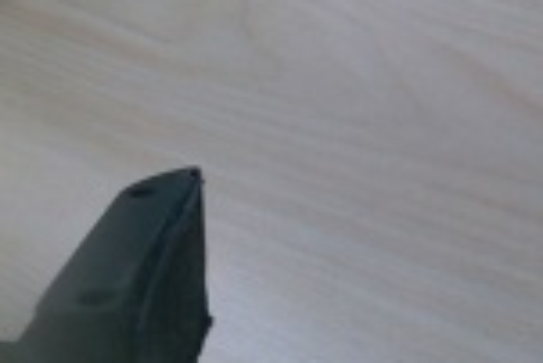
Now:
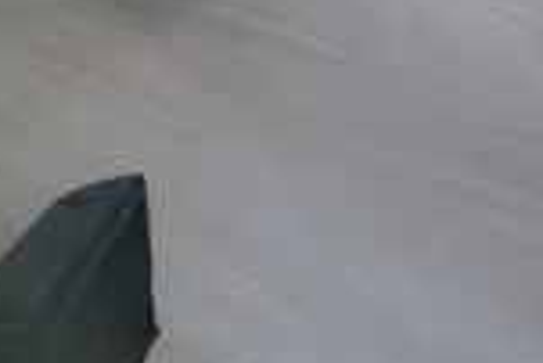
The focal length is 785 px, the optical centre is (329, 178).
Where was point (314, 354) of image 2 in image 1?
out of view
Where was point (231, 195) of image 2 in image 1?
[23, 204]
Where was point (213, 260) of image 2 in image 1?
out of view
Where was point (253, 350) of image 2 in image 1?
out of view
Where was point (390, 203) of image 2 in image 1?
hidden
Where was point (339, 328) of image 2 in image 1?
hidden
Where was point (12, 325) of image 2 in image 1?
on the gripper
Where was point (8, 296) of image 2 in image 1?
on the gripper
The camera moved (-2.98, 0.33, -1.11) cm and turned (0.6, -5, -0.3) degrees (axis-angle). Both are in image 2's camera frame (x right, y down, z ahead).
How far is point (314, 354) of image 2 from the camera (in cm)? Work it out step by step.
Match in image 1: out of view, so can't triangulate
Estimated depth ~ 16.5 cm
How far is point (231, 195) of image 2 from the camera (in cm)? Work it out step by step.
Match in image 1: (23, 204)
Lens distortion: small
With the camera's turn undone = (23, 204) rotated by (-0.6, 5, 0.3) degrees = (99, 210)
Parallax in x = 99 - 231 = -132 px
Pixels from centre = 99 - 329 = -230 px
Depth = (focal length * move right - pixels from centre * move ahead) / parallax = (785 * (-2.98) - (-230) * (-1.11)) / (-132) = (-2339.3 - 255.3) / (-132) = -2594.6 / (-132) = 19.7 cm
